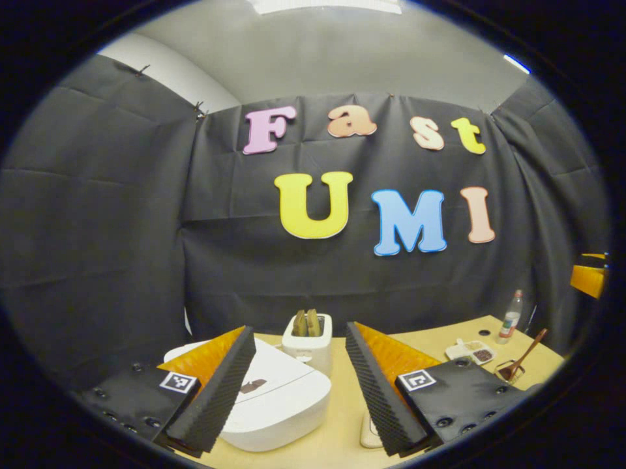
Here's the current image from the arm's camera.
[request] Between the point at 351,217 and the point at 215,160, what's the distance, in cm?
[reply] Approximately 85.0 centimeters.
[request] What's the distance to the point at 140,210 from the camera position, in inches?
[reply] Approximately 28.4 inches.
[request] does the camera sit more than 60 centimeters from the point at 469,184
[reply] Yes.
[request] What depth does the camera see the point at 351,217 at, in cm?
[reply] Approximately 91.4 centimeters.
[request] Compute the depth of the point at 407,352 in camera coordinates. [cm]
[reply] Approximately 9.4 centimeters.
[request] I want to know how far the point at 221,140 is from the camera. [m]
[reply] Approximately 1.060 meters.
